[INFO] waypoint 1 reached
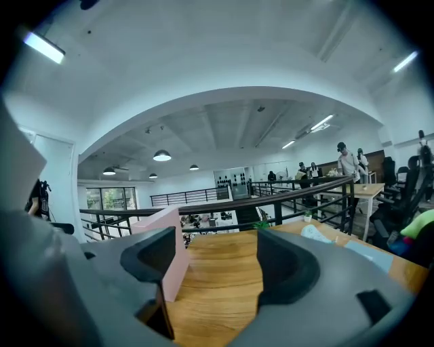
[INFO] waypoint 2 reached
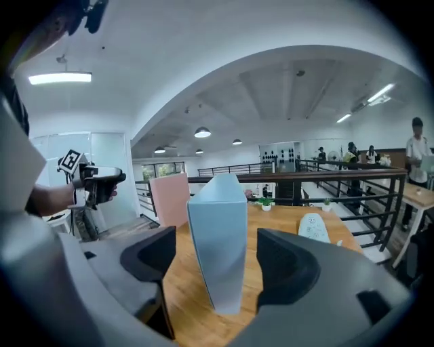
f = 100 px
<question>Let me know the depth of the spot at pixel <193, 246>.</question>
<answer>16.4 in</answer>
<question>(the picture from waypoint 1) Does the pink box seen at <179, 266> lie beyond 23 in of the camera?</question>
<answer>no</answer>
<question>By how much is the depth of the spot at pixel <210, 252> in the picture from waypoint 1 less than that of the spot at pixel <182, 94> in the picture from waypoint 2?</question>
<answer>23.0 in</answer>
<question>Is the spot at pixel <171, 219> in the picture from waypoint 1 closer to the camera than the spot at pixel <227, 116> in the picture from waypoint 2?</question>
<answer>yes</answer>
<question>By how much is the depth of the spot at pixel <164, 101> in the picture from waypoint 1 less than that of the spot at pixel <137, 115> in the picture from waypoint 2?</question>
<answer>40.3 in</answer>
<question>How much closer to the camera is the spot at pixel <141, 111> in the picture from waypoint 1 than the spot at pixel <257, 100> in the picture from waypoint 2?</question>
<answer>92.4 in</answer>
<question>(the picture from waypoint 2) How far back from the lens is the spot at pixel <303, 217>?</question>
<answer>16.0 in</answer>
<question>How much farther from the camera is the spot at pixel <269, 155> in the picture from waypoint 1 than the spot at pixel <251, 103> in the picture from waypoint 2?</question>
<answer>42.5 in</answer>
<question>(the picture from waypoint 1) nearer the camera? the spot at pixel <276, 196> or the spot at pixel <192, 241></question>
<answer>the spot at pixel <192, 241></answer>
